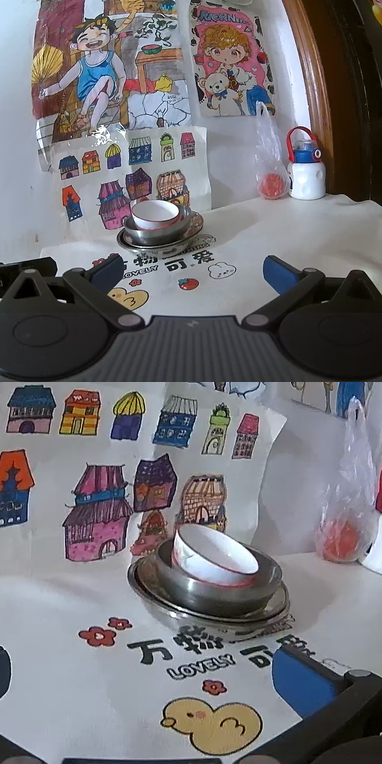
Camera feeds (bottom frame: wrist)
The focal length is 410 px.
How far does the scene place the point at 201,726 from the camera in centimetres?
26.0

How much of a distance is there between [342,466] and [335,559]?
0.489 ft

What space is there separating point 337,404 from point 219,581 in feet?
1.398

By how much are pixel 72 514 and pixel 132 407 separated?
0.131m

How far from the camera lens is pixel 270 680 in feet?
1.061

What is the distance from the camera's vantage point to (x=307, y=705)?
11.8 centimetres

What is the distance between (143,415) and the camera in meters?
0.410

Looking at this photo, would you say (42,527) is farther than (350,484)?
No

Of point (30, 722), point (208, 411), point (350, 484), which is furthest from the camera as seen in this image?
point (350, 484)

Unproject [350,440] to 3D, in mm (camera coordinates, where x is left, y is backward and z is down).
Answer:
(-254, -578, -202)

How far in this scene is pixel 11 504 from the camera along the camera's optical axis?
1.212 feet

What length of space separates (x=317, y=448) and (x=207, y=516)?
0.235 metres

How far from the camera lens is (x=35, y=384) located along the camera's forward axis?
1.091 ft

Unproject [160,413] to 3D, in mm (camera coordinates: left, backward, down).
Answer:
(31, -417, -174)

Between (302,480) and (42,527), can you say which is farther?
(302,480)

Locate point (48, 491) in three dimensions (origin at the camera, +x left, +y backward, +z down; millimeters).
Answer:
(143, -388, -83)

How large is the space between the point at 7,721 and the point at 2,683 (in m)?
0.123

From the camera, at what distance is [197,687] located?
0.978ft

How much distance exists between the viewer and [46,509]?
15.54 inches

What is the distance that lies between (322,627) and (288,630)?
0.048 meters

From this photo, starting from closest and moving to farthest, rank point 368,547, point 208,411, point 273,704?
point 273,704, point 208,411, point 368,547

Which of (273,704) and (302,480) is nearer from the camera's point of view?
(273,704)

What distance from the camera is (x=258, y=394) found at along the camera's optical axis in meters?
0.491
